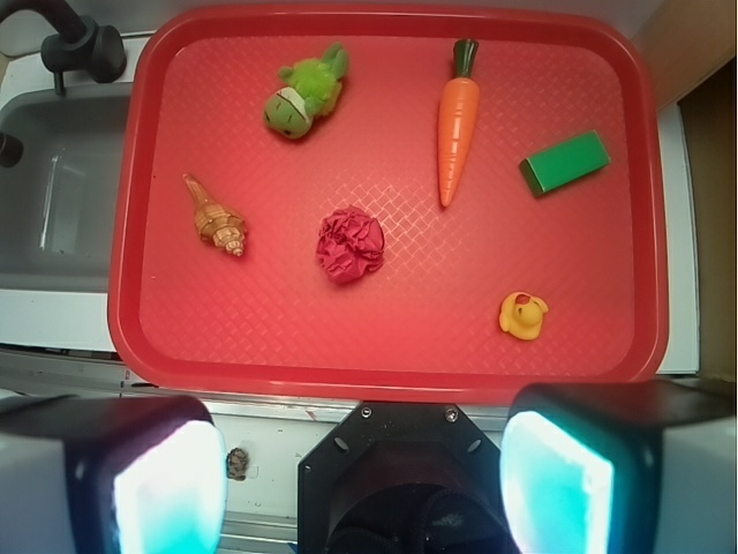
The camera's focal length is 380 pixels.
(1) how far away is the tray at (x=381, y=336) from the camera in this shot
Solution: approximately 26.5 centimetres
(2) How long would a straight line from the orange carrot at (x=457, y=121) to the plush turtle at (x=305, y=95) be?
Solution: approximately 10.9 centimetres
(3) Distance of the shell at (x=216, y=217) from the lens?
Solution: approximately 26.3 centimetres
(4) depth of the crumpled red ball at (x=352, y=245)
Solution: approximately 24.6 centimetres
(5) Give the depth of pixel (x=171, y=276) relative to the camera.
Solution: approximately 27.6 centimetres
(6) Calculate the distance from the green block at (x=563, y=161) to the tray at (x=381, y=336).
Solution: approximately 18.0 centimetres
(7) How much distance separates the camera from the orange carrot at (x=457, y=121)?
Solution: approximately 26.5 centimetres
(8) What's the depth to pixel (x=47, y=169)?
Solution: approximately 31.6 centimetres
